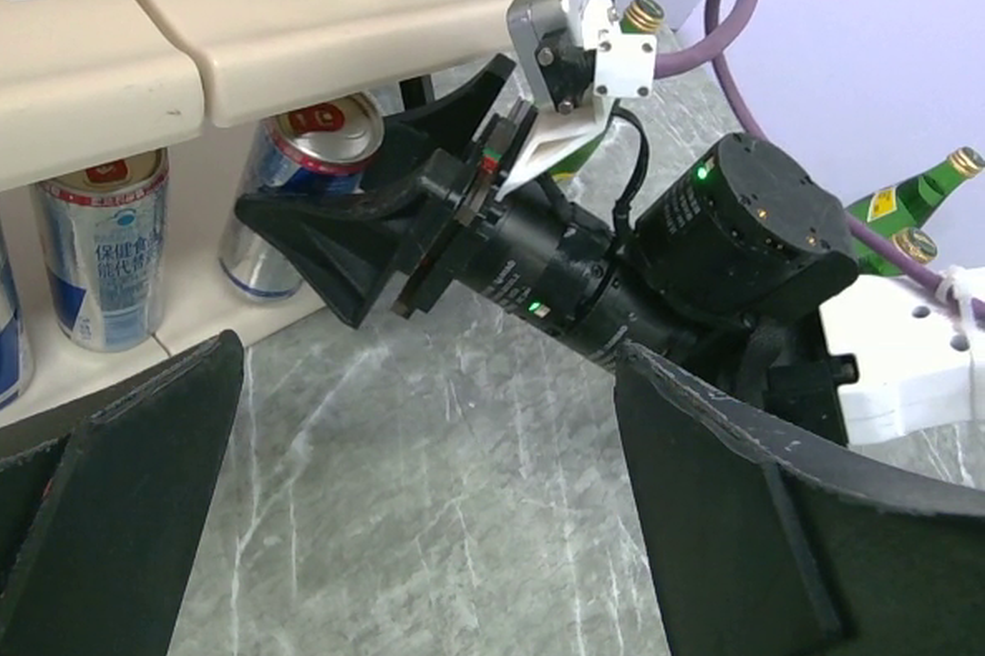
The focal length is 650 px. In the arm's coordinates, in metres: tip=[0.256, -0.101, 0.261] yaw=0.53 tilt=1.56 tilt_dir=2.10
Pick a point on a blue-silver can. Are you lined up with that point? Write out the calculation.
Blue-silver can: pixel (315, 149)
Spot straight below the gripper: (255, 592)
Error right in the picture ≈ -0.029 m (as if seen from straight overhead; perspective puts the point's pixel right of the landing spot)
Error up in the picture ≈ 0.132 m
Picture right, in the arm's axes = (cos(yaw), sin(yaw)) = (cos(0.53), sin(0.53)) = (0.863, 0.506)
Picture up, in the arm's axes = (-sin(yaw), cos(yaw)) = (-0.506, 0.863)
Move = error right * picture right + error up * picture up = -0.029 * (0.863, 0.506) + 0.132 * (-0.506, 0.863) = (-0.092, 0.099) m
New position = tip + move = (0.256, -0.101) + (-0.092, 0.099) = (0.164, -0.002) m
Distance to move = sqrt((-0.092)^2 + 0.099^2) = 0.135 m
Lined up (within 0.02 m)? 0.135 >= 0.02, so no
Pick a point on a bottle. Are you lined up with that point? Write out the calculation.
Bottle: pixel (924, 244)
Spot straight below the gripper: (255, 592)
Error right in the picture ≈ 0.379 m
Error up in the picture ≈ 0.220 m
Picture right, in the arm's axes = (cos(yaw), sin(yaw)) = (cos(0.53), sin(0.53)) = (0.863, 0.506)
Picture up, in the arm's axes = (-sin(yaw), cos(yaw)) = (-0.506, 0.863)
Move = error right * picture right + error up * picture up = 0.379 * (0.863, 0.506) + 0.220 * (-0.506, 0.863) = (0.216, 0.382) m
New position = tip + move = (0.256, -0.101) + (0.216, 0.382) = (0.472, 0.281) m
Distance to move = sqrt(0.216^2 + 0.382^2) = 0.439 m
Lined up (within 0.02 m)? 0.439 >= 0.02, so no
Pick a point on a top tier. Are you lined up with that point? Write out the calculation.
Top tier: pixel (279, 42)
Spot straight below the gripper: (255, 592)
Error right in the picture ≈ -0.053 m (as if seen from straight overhead; perspective puts the point's pixel right of the landing spot)
Error up in the picture ≈ 0.124 m
Picture right, in the arm's axes = (cos(yaw), sin(yaw)) = (cos(0.53), sin(0.53)) = (0.863, 0.506)
Picture up, in the arm's axes = (-sin(yaw), cos(yaw)) = (-0.506, 0.863)
Move = error right * picture right + error up * picture up = -0.053 * (0.863, 0.506) + 0.124 * (-0.506, 0.863) = (-0.108, 0.080) m
New position = tip + move = (0.256, -0.101) + (-0.108, 0.080) = (0.148, -0.021) m
Distance to move = sqrt((-0.108)^2 + 0.080^2) = 0.134 m
Lined up (within 0.02 m)? 0.134 >= 0.02, so no
